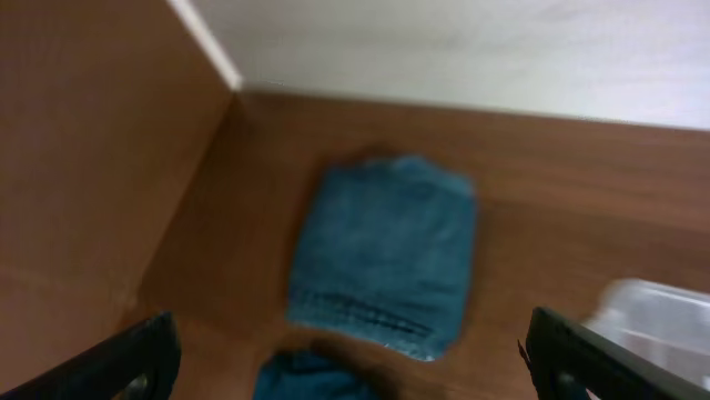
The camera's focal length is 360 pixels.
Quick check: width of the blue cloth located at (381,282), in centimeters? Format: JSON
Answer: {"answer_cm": 22.2}
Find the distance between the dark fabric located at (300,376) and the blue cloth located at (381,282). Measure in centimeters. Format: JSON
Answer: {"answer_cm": 14.3}
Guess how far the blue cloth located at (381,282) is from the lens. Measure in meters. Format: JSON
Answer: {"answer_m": 0.433}
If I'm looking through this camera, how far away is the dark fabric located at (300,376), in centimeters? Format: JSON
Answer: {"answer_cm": 41.9}
